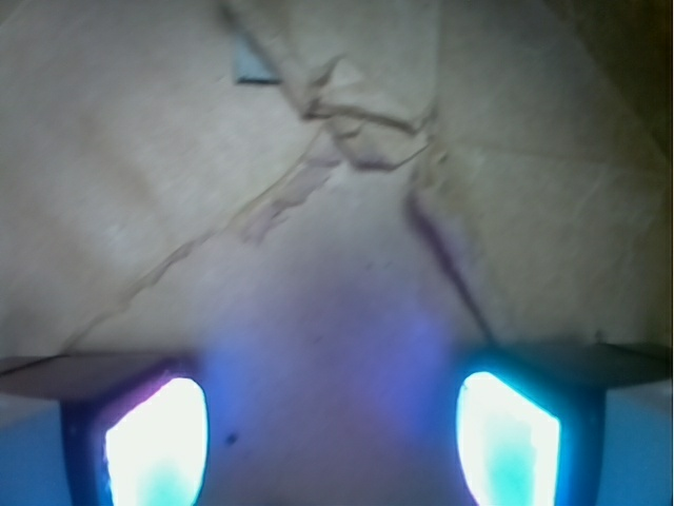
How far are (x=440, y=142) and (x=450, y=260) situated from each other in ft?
0.07

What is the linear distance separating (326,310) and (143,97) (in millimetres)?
53

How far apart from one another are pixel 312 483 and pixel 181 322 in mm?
41

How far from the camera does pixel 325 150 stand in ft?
0.21

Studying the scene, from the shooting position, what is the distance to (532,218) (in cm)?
6.7

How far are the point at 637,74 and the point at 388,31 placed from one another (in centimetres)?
5.9

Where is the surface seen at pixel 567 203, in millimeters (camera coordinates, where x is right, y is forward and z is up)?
(50, 68, 11)

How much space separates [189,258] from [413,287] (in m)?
0.04

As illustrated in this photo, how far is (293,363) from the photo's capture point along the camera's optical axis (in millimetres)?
67

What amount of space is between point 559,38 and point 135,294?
99 millimetres

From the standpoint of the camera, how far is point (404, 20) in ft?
0.21

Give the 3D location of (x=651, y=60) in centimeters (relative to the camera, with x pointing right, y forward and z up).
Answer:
(7.7, 6.9, 4.6)

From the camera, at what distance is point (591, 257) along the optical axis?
0.223ft

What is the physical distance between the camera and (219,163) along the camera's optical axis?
0.06 m

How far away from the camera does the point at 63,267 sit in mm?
61

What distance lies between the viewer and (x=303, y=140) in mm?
65

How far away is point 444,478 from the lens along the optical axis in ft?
0.23

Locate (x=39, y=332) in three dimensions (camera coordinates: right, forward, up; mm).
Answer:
(-53, 61, -14)
